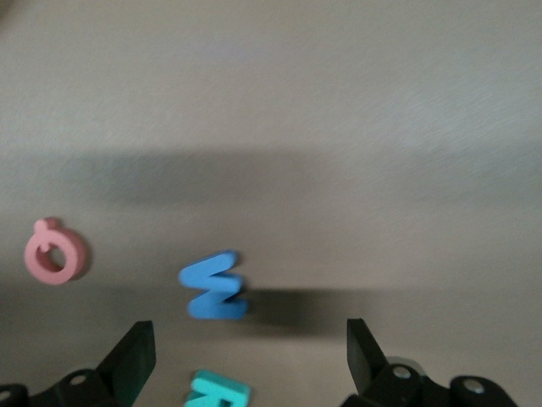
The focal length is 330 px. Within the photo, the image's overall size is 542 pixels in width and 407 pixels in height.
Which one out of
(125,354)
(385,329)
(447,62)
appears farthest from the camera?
(385,329)

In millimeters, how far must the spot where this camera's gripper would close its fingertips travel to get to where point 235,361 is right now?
50

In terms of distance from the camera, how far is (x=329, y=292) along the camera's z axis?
0.19m

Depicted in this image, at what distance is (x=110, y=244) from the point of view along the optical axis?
193 mm

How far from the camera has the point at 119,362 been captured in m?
0.12

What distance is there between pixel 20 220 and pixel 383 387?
0.21m

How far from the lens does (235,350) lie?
19.6 centimetres

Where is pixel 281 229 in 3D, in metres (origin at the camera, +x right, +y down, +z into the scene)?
(0.005, 0.014, 0.183)

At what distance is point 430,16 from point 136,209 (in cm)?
18.6

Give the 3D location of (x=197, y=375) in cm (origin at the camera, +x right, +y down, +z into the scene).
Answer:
(-4.5, 10.3, 19.7)

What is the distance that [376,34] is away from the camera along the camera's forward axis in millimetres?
164

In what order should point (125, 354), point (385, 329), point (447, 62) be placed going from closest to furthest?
point (125, 354)
point (447, 62)
point (385, 329)

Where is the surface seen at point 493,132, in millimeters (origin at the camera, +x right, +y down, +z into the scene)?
(113, -37, 166)

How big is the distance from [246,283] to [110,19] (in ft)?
0.53

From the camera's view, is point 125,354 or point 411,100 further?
point 411,100

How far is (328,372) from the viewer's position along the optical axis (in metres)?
0.19

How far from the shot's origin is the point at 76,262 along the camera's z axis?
0.618 ft

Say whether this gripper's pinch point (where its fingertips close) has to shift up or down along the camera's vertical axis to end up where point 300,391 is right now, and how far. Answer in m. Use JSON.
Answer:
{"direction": "down", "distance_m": 0.053}

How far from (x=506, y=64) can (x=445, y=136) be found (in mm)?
44

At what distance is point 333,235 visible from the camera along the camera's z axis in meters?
0.18

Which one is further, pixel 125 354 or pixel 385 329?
pixel 385 329

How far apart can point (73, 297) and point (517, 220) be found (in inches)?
10.18

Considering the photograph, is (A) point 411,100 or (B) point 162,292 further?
(B) point 162,292

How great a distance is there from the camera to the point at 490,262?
0.576 feet

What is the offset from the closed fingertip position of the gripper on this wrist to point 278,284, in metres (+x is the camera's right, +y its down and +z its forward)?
(0.014, -0.014, 0.024)

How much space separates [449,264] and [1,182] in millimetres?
262

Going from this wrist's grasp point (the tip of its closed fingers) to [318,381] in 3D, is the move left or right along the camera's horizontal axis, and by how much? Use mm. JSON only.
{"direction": "right", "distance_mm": 38}
